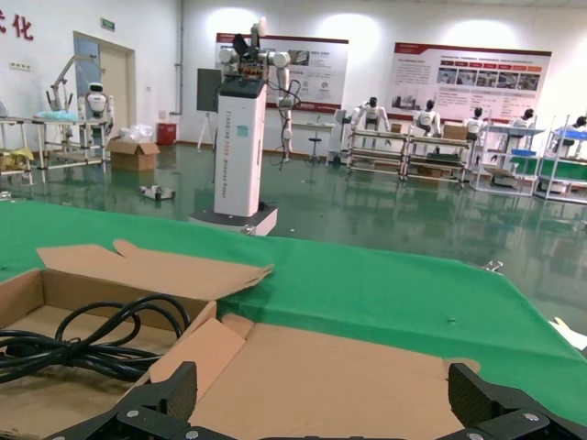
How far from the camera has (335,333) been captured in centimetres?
48.2

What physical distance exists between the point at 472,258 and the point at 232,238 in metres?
2.877

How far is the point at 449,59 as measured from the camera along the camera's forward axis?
6.129m

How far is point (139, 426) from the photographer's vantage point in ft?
0.345

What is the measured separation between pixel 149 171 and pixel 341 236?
325.5 centimetres

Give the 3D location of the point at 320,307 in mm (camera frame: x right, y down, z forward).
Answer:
(38, 128, 540)

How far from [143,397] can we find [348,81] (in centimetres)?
696.7

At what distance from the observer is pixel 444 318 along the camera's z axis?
0.543 m

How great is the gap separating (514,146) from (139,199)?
5.551m

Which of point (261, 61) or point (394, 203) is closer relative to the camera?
point (261, 61)

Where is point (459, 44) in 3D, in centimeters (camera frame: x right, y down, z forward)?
(278.7, -303.3, 606.5)

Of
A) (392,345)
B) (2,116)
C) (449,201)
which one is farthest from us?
(449,201)

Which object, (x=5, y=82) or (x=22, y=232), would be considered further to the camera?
(x=5, y=82)

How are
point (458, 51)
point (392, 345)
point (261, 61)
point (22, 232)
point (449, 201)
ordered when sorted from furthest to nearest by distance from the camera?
point (458, 51) > point (449, 201) > point (261, 61) > point (22, 232) > point (392, 345)

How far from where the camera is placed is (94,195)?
12.634 feet

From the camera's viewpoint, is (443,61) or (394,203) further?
(443,61)

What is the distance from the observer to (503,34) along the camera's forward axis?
5899 mm

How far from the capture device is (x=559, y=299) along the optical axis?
2510 mm

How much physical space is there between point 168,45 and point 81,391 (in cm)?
762.9

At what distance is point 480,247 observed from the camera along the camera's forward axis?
337.0 cm

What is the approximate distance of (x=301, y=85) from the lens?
6601 millimetres

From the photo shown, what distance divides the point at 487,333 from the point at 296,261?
13.42 inches

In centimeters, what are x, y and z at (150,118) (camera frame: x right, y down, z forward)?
(-273.1, -195.6, 675.3)
